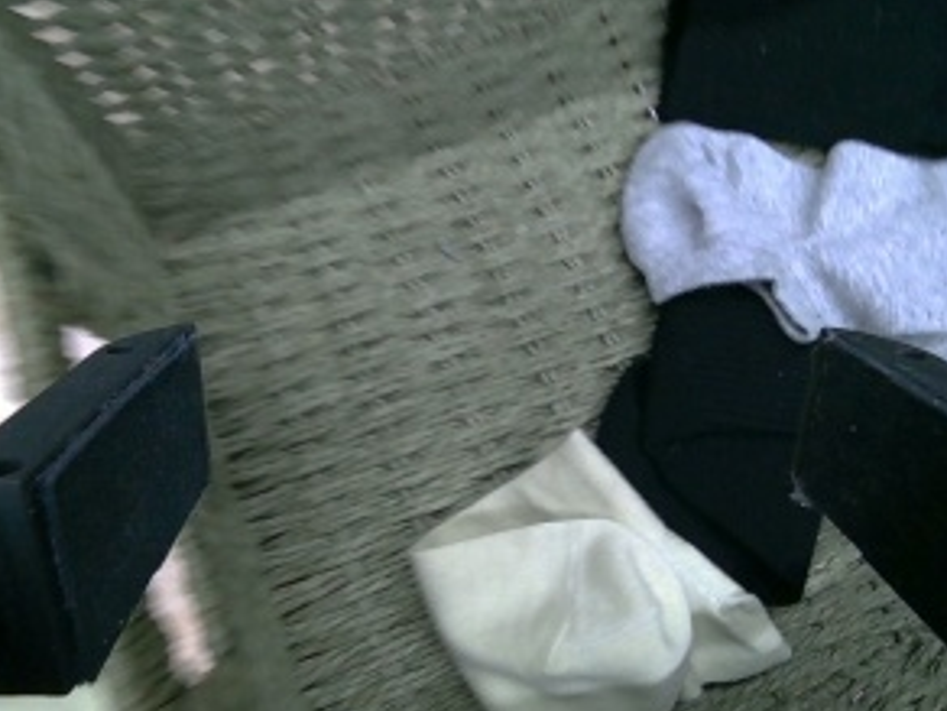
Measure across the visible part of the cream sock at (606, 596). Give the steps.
True size ~ 7.4 cm
Endpoints: (476, 687), (684, 543)
Size in the image = sqrt((684 - 476)**2 + (687 - 543)**2) = 253 px
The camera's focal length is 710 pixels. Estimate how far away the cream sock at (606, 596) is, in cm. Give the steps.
Distance = focal length * true size / size in the image = 710 * 7.4 / 253 = 20.8 cm
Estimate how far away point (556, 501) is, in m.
0.211
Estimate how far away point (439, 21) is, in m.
0.245
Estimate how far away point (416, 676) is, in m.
0.219
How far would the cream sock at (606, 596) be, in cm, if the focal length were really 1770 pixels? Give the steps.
Distance = focal length * true size / size in the image = 1770 * 7.4 / 253 = 51.8 cm
